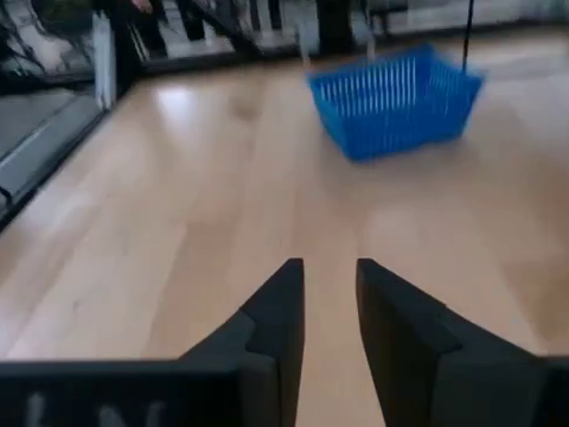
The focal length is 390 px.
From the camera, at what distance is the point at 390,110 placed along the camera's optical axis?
1.190ft

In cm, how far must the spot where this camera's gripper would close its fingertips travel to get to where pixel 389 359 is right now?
3.2

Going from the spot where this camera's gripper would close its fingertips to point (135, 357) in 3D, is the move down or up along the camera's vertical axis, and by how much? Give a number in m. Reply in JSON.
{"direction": "down", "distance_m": 0.070}

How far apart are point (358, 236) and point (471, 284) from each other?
0.087 meters

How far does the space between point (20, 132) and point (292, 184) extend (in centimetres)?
44.3

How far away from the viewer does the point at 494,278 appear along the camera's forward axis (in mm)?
245

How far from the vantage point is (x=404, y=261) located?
0.879 ft

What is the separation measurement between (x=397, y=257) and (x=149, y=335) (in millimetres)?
176

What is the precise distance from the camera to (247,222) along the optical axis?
1.088 feet

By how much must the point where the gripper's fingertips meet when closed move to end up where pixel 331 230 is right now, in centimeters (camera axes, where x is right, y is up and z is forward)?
(2.3, 0.5, 19.8)

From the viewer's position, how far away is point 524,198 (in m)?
0.302

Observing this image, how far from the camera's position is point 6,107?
0.676 metres

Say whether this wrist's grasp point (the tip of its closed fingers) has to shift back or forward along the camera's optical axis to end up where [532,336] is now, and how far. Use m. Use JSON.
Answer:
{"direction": "forward", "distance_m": 0.100}

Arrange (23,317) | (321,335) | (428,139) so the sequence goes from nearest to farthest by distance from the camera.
(321,335) < (23,317) < (428,139)

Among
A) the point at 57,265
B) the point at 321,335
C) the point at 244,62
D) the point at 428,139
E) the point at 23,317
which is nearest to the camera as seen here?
the point at 321,335

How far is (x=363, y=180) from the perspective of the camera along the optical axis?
0.356 meters

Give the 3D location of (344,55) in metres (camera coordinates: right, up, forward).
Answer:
(0.106, 0.277, 0.669)

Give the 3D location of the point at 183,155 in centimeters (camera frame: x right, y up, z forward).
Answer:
(-11.6, 6.6, 45.0)

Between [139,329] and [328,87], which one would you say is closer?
[139,329]

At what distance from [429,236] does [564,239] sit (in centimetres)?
9.2

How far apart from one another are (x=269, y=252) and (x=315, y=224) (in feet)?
0.151

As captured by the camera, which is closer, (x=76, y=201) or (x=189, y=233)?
(x=189, y=233)

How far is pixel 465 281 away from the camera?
0.806 feet

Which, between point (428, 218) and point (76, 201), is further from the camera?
point (76, 201)

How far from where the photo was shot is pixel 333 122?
1.277ft

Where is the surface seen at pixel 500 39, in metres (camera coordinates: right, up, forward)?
(0.359, 0.288, 0.618)

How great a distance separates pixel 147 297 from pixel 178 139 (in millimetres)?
265
